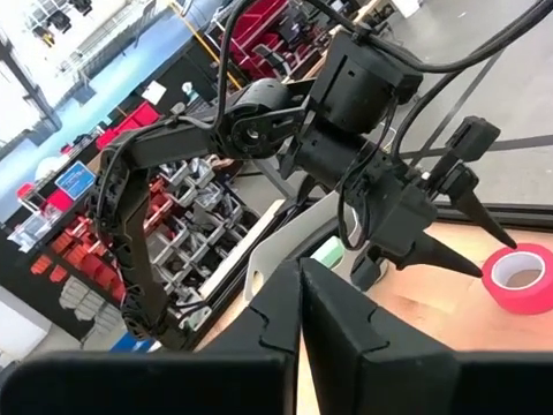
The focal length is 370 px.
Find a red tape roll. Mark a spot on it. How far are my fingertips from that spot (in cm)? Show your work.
Where the fingertips would meet: at (297, 274), depth ≈ 10.9 cm
Red tape roll: at (527, 281), depth ≈ 32.4 cm
Forward = object depth − fingertip depth = 32.4 − 10.9 = 21.5 cm
Right of the fingertips ≈ 22.3 cm
Down from the fingertips ≈ 4.4 cm
Straight-line distance = √(forward² + right² + down²) = √(21.5² + 22.3² + 4.4²) = 31.3 cm
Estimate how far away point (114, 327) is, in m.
2.817
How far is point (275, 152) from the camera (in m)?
0.360
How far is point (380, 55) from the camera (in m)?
0.297
